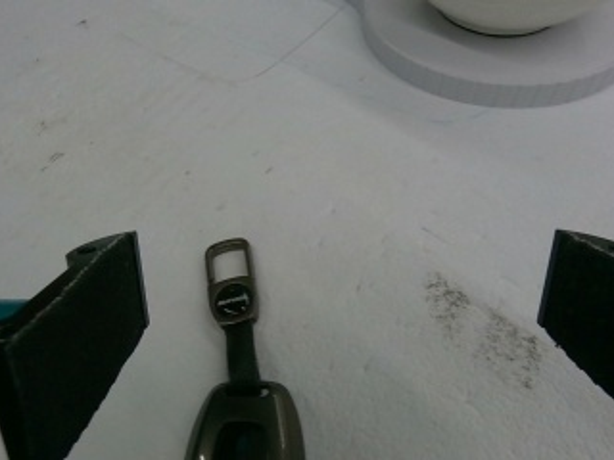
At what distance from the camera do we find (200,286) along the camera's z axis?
18.4 centimetres

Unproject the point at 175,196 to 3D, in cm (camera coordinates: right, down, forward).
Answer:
(-6.8, -1.7, 21.4)

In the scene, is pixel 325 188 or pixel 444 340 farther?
pixel 325 188

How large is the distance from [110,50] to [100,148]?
9.7 cm

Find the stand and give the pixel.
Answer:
(503,58)

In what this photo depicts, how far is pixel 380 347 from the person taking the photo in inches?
6.45

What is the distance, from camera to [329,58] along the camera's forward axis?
268 millimetres

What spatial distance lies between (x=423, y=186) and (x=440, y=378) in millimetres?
92

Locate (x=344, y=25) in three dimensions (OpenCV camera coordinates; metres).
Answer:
(0.026, -0.141, 0.287)

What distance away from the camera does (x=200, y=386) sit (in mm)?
160

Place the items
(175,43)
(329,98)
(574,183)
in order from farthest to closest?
(175,43) → (329,98) → (574,183)

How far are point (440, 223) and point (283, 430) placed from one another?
0.375 ft

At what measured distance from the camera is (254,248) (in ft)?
0.64

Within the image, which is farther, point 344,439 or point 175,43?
point 175,43

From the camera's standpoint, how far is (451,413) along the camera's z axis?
5.87 inches

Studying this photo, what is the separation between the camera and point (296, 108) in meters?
0.24

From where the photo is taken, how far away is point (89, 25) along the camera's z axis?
310 millimetres
